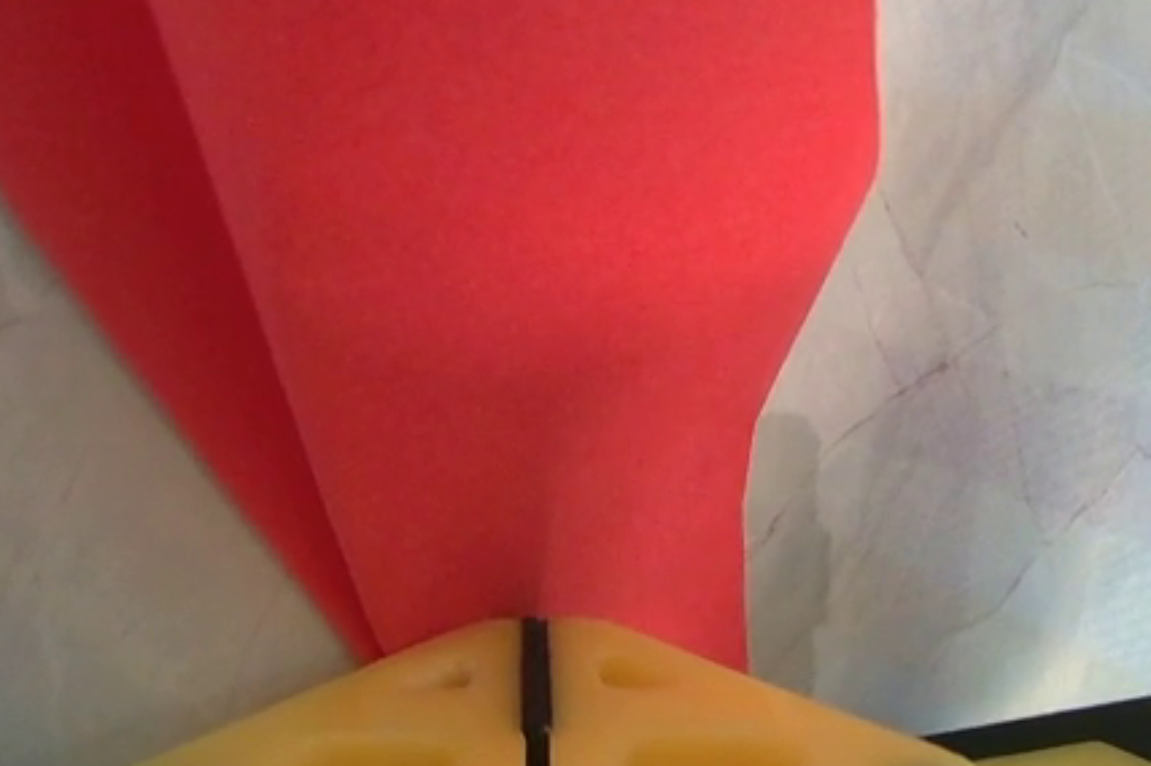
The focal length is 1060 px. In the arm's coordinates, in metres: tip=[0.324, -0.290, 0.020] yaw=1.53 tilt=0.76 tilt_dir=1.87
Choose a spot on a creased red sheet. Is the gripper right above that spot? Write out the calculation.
Creased red sheet: pixel (483, 111)
Going straight down, the gripper lands at: (514, 658)
Gap right in the image ≈ -0.005 m
Gap up in the image ≈ 0.049 m
Image right, in the arm's axes = (cos(yaw), sin(yaw)) = (cos(1.53), sin(1.53)) = (0.041, 0.999)
Image up, in the arm's axes = (-sin(yaw), cos(yaw)) = (-0.999, 0.041)
Move = gap right * image right + gap up * image up = -0.005 * (0.041, 0.999) + 0.049 * (-0.999, 0.041) = (-0.049, -0.003) m
Goal = tip + move = (0.324, -0.290) + (-0.049, -0.003) = (0.275, -0.293) m
Distance to move = sqrt((-0.049)^2 + (-0.003)^2) = 0.049 m
Lined up (within 0.02 m)? 0.049 >= 0.02, so no
